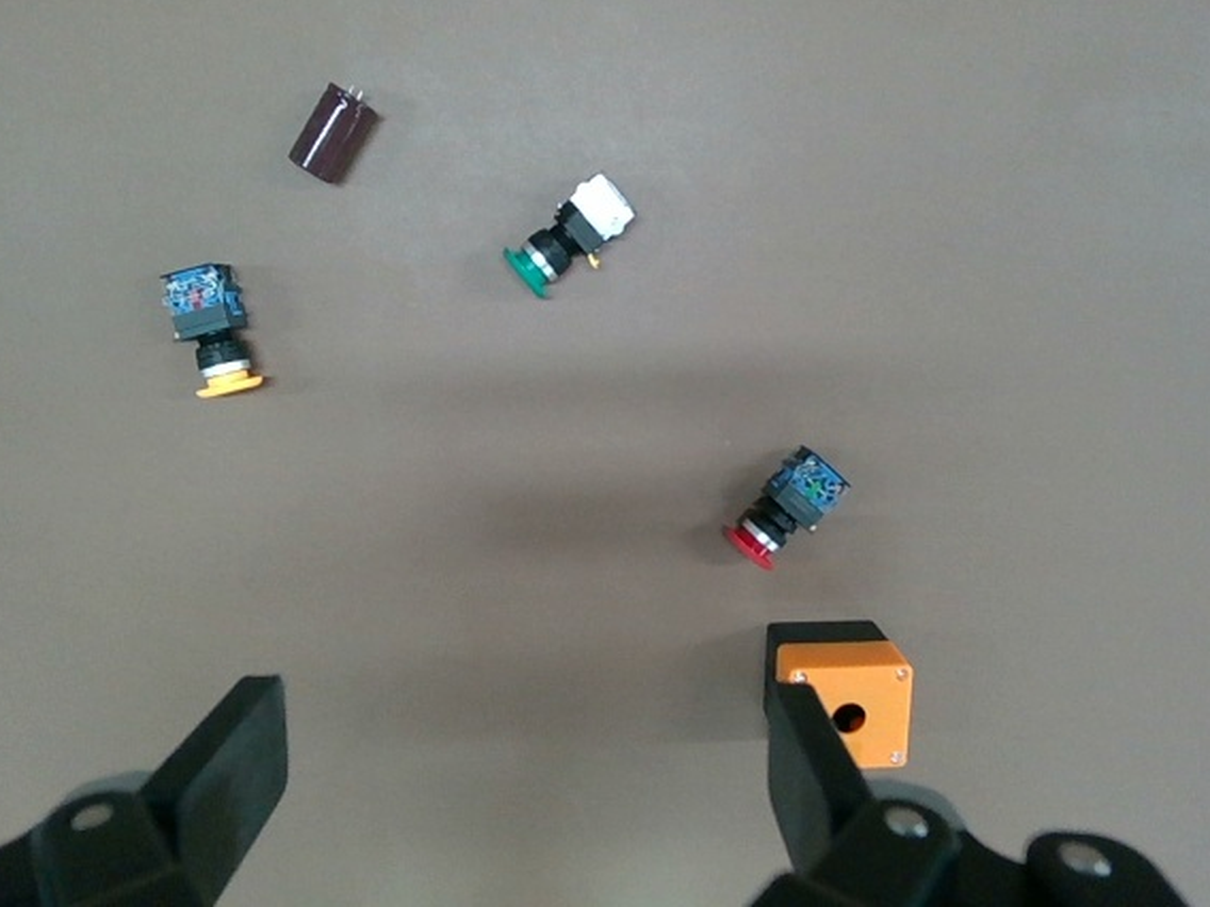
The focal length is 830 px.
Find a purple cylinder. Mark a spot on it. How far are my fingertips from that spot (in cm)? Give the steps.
Where the fingertips would meet: at (534, 699), depth ≈ 16.4 cm
Purple cylinder: at (335, 130), depth ≈ 47.6 cm
Forward = object depth − fingertip depth = 47.6 − 16.4 = 31.2 cm
Right of the fingertips ≈ -13.6 cm
Down from the fingertips ≈ -21.6 cm
Total distance = √(forward² + right² + down²) = √(31.2² + (-13.6)² + (-21.6)²) = 40.3 cm
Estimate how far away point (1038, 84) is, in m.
0.502
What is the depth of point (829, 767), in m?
0.118
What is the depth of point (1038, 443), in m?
0.546
